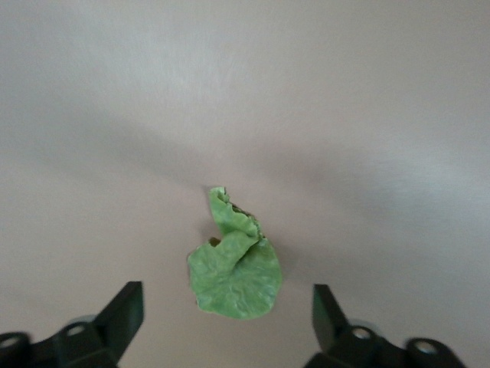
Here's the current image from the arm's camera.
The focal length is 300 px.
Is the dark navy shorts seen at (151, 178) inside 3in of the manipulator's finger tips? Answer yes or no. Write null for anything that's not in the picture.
null
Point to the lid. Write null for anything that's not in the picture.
null
